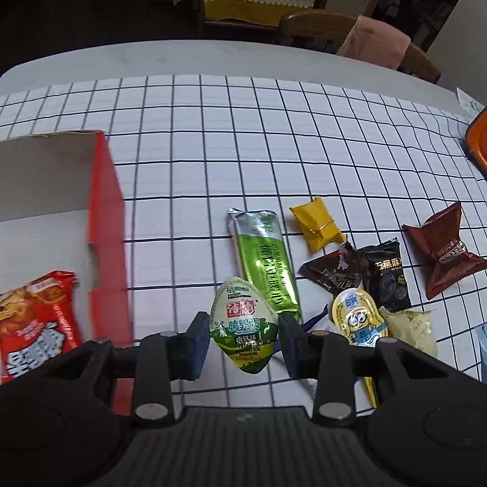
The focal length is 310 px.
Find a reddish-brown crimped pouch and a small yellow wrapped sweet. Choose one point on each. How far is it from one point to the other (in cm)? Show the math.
Reddish-brown crimped pouch: pixel (446, 254), depth ≈ 29.0 cm
Small yellow wrapped sweet: pixel (316, 224), depth ≈ 30.2 cm
Difference across the image ≈ 15.2 cm
Depth difference = 30.2 - 29.0 = 1.2 cm
Total distance = √(difference across the image² + depth difference²) = √(15.2² + 1.2²) = 15.2 cm
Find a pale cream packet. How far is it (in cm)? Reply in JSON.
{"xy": [414, 330], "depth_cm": 25.3}
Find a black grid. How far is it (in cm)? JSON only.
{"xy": [331, 142], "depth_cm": 38.7}
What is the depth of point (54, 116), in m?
0.333
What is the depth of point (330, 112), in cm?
41.5
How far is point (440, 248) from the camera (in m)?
0.296
